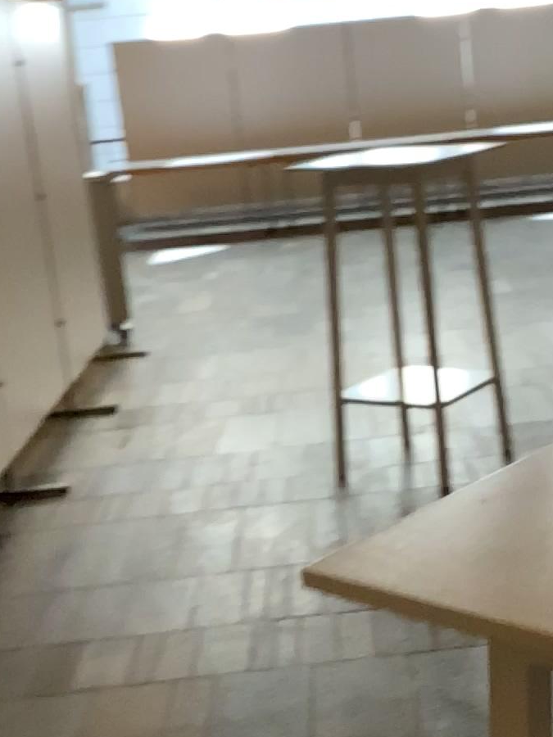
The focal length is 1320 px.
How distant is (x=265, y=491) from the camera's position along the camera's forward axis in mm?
4776

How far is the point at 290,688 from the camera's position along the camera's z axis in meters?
3.31

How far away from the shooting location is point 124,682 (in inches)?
137

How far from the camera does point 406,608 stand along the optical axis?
0.92m

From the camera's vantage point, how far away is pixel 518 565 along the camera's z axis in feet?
3.02
